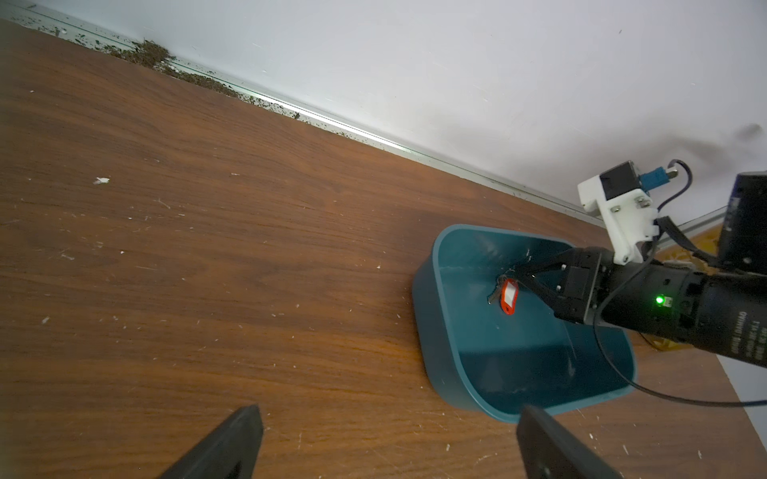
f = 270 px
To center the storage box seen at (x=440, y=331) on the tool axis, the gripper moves 0.046 meters to the right and 0.060 meters down.
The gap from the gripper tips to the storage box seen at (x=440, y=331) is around 0.131 meters.
